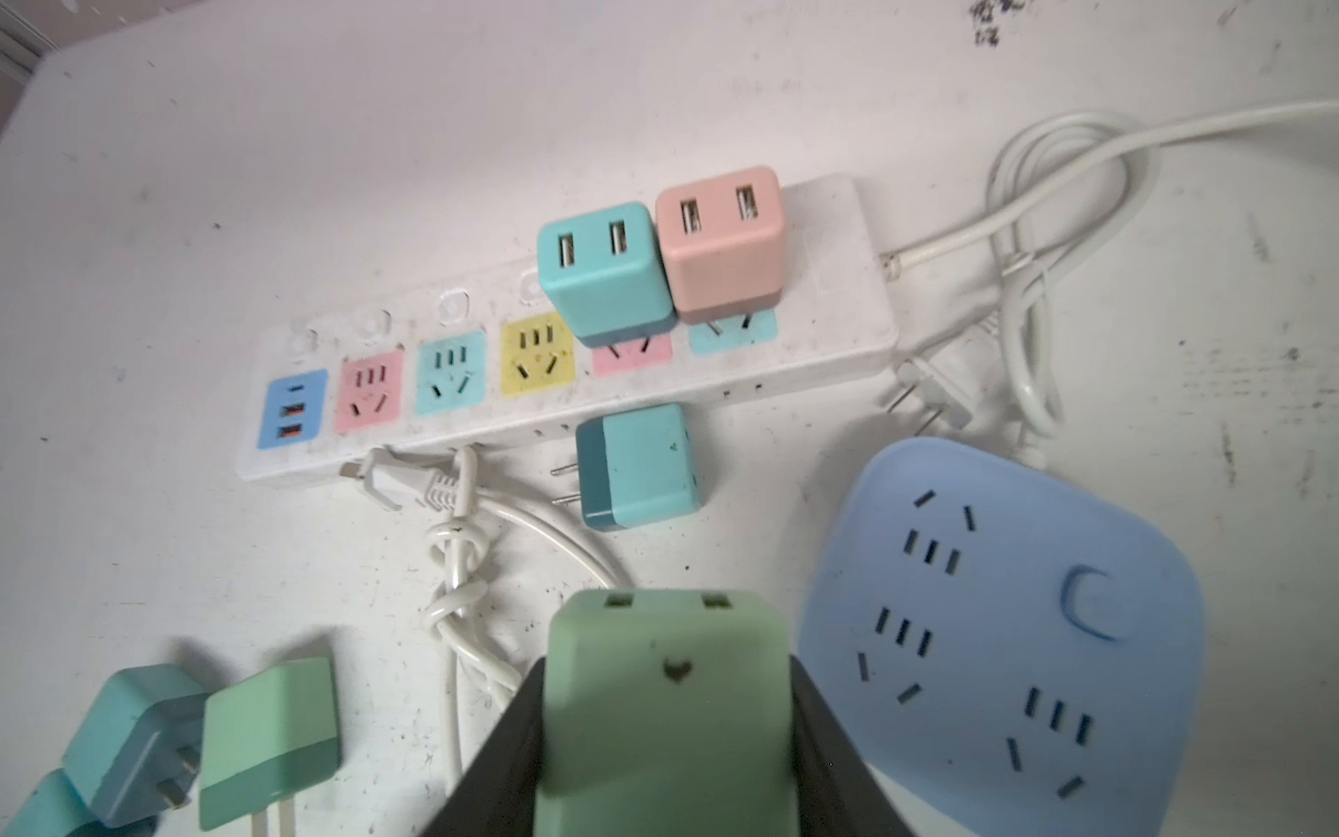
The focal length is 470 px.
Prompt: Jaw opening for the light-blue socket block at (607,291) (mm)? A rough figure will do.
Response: 40 millimeters

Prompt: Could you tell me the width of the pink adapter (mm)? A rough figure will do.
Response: 39 millimeters

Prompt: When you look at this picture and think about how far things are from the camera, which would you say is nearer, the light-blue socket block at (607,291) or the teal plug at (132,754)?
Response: the light-blue socket block

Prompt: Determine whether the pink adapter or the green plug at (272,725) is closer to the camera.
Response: the pink adapter

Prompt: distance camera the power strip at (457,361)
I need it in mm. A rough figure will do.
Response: 212 millimeters

